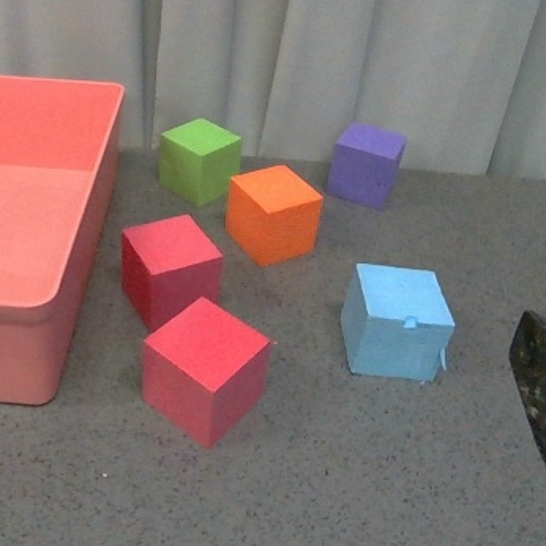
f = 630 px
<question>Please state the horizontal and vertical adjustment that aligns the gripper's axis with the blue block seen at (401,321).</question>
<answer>5.4 in right, 8.3 in down.</answer>
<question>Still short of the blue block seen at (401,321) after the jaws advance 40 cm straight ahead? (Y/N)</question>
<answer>N.</answer>
